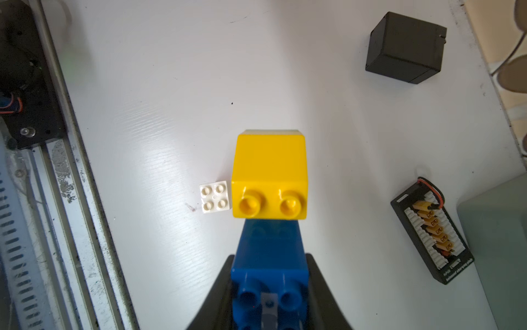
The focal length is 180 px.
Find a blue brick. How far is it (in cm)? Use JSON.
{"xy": [269, 265], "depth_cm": 7.3}
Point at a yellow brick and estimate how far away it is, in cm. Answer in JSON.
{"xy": [269, 170], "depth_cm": 8.5}
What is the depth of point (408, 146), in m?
0.323
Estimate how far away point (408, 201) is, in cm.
29.8
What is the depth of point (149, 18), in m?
0.290
